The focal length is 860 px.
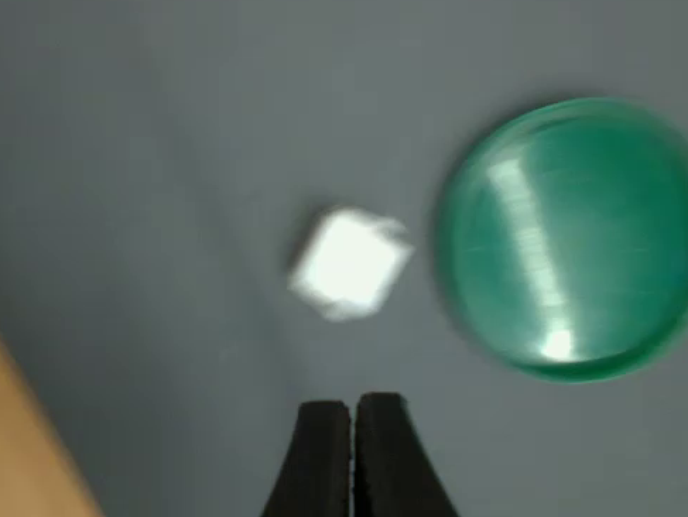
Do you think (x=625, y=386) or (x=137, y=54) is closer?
(x=137, y=54)

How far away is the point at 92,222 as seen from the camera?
0.234 metres

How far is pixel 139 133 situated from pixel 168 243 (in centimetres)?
3.2

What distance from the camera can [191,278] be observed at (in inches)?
9.51

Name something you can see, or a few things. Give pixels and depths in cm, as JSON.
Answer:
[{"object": "green lid", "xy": [578, 236], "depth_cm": 25.8}, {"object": "white terminal", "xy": [349, 262], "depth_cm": 24.0}]

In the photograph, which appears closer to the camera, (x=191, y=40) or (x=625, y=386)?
(x=191, y=40)

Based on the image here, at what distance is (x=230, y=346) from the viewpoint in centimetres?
24.7

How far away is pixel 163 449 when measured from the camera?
249 millimetres

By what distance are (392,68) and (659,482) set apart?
156 millimetres

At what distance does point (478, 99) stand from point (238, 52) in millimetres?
70

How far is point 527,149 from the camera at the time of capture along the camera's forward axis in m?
0.251

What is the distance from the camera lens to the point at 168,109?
0.233 m

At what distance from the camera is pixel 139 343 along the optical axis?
0.242 m

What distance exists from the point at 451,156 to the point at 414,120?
15 mm

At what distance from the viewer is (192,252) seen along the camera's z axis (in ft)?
0.789

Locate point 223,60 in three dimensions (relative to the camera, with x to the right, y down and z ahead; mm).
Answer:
(-33, -55, 233)

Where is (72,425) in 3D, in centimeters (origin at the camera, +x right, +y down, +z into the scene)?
(-7.7, 4.7, 24.3)
